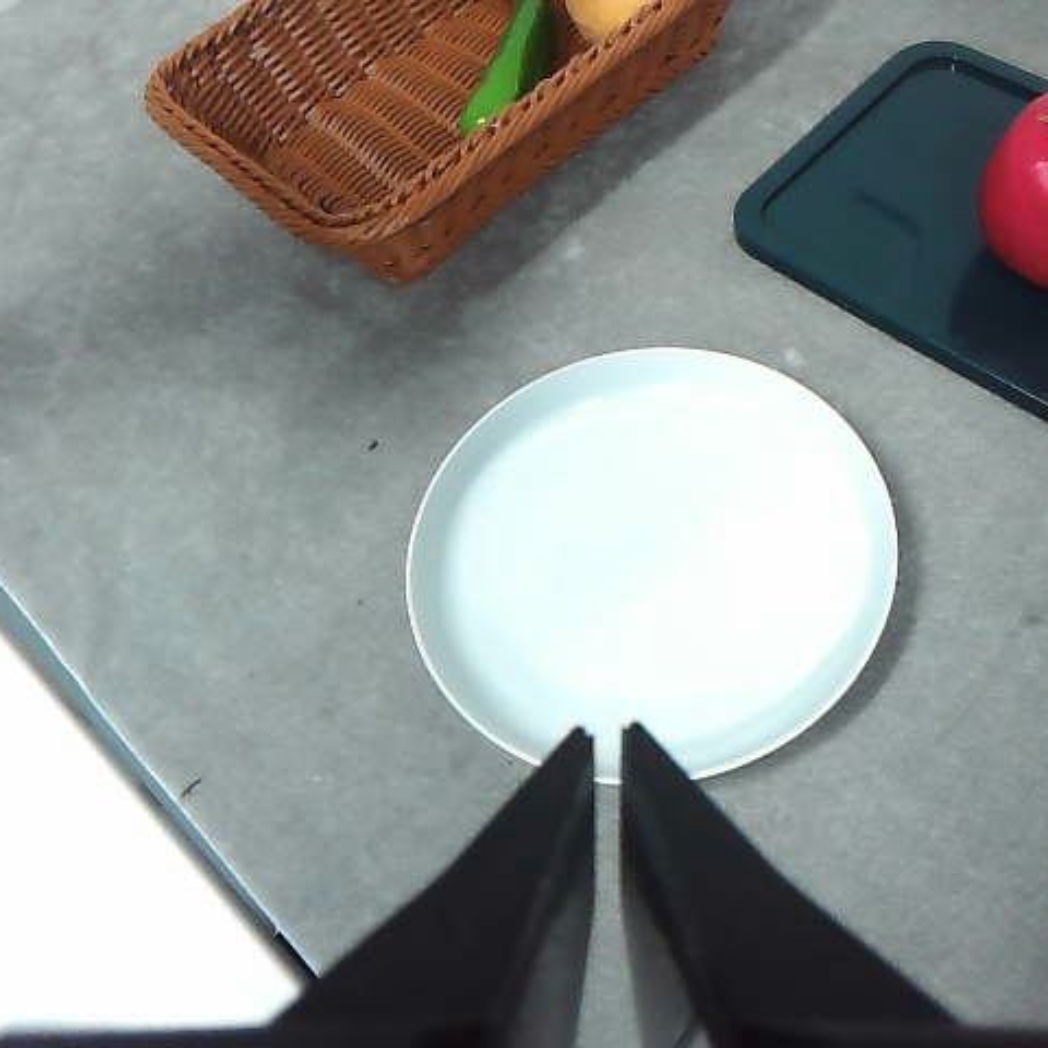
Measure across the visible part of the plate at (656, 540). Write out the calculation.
Actual size ≈ 18.5 cm
Edges: (406, 576), (896, 551)
Size in pixels = √((896 - 406)² + (576 - 551)²) = 491 px
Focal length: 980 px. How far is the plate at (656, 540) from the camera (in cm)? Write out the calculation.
Distance from the camera = focal length · actual size / size in pixels = 980 · 18.5 / 491 = 36.9 cm
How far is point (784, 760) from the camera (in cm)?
34.1
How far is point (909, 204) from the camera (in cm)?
45.3
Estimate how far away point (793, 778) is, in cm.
33.8
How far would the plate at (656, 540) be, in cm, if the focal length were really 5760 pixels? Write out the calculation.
Distance from the camera = focal length · actual size / size in pixels = 5760 · 18.5 / 491 = 217.0 cm
